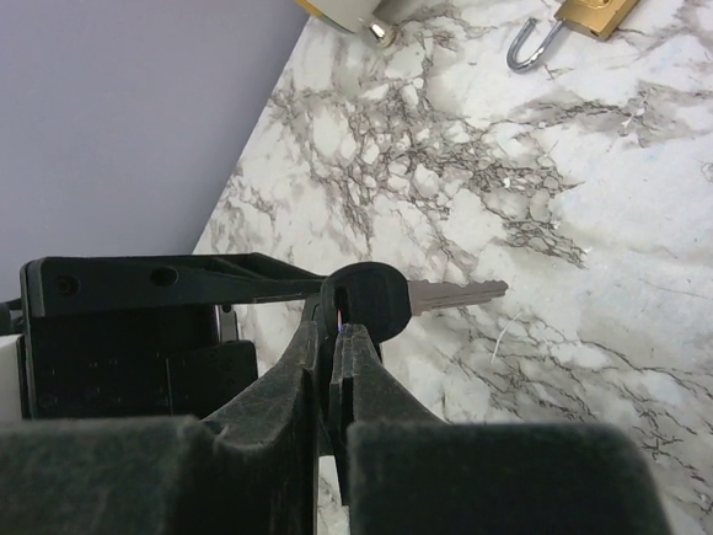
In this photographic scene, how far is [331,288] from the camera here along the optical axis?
16.8cm

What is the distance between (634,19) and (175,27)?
1.831 feet

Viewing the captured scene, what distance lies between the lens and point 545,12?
0.375 m

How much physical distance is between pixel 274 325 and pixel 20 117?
0.434 metres

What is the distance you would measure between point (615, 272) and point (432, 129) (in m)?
0.214

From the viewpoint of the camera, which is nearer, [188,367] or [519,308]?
[188,367]

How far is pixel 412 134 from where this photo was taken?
1.488 ft

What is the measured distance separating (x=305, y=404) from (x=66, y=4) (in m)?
0.693

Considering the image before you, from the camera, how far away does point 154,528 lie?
29 millimetres

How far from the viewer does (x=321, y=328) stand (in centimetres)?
15.6

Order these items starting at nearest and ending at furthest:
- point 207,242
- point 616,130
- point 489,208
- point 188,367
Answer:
point 188,367, point 616,130, point 489,208, point 207,242

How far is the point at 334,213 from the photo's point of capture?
1.690 feet

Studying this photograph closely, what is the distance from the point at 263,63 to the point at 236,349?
59.4 cm

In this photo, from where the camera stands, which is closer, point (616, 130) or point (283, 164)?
point (616, 130)

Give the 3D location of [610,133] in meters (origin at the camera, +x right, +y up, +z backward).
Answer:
(0.164, 0.086, -0.311)

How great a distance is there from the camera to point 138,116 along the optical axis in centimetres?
68.0

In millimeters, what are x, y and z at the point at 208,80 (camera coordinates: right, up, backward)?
(-214, 269, -696)

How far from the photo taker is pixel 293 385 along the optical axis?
9.3cm

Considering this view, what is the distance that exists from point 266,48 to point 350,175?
32.5 centimetres

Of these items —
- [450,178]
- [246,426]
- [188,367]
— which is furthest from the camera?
[450,178]

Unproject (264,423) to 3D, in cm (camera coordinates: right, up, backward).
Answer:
(-1.4, -2.4, -7.4)

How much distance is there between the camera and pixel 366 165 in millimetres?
494

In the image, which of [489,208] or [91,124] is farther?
[91,124]
